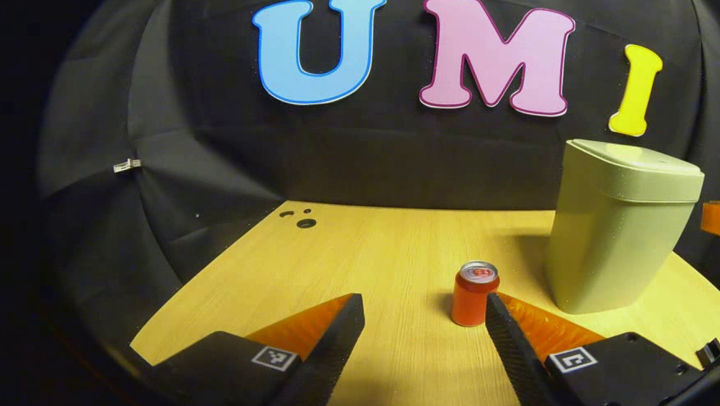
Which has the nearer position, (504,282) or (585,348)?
(585,348)

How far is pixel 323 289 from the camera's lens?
449 millimetres

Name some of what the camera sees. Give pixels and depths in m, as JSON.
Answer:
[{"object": "wooden desktop", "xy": [387, 264], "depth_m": 0.508}]

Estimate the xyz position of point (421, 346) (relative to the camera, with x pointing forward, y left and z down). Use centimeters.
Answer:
(31.1, -7.2, 23.1)

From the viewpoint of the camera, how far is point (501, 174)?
23.17 inches

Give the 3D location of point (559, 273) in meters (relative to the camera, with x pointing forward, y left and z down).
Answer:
(0.324, -0.316, 0.143)

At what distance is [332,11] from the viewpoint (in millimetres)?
445

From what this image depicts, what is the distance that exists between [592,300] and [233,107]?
919mm

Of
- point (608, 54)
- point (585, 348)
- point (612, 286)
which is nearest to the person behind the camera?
point (585, 348)

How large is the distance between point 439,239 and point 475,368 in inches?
14.20

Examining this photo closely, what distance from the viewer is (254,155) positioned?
71.0cm

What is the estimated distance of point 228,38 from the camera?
51.8 cm

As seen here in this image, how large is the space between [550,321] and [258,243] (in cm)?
61.7

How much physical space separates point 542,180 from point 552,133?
0.150 metres

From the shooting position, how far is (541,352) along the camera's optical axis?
72 mm

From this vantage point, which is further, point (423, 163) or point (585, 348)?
point (423, 163)

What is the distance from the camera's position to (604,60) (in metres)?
0.307

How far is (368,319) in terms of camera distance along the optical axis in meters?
0.376
